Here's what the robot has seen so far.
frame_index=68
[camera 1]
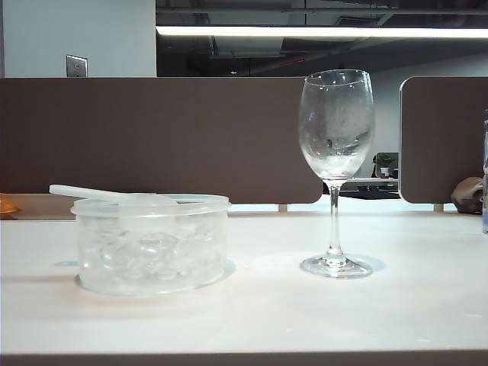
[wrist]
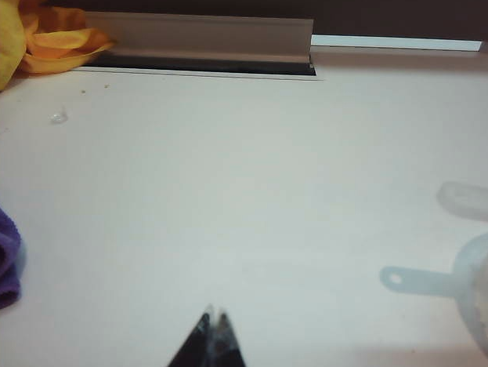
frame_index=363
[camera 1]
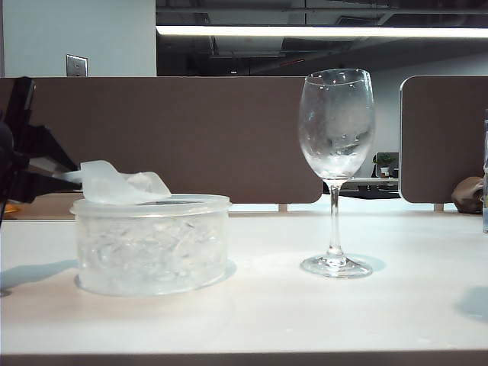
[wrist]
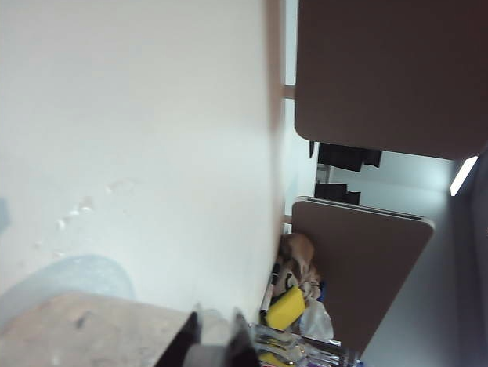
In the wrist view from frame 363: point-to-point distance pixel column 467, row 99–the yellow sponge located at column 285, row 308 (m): 0.561
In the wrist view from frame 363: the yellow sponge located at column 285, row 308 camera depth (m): 0.824
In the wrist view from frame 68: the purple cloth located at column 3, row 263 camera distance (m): 0.228
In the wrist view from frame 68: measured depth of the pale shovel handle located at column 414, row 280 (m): 0.245
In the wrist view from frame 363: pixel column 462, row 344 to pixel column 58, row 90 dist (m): 5.727
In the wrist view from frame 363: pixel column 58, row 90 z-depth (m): 0.151
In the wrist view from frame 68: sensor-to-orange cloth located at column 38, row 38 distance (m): 0.503
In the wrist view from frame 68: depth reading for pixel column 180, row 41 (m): 0.586
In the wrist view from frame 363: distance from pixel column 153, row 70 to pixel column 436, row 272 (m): 5.898
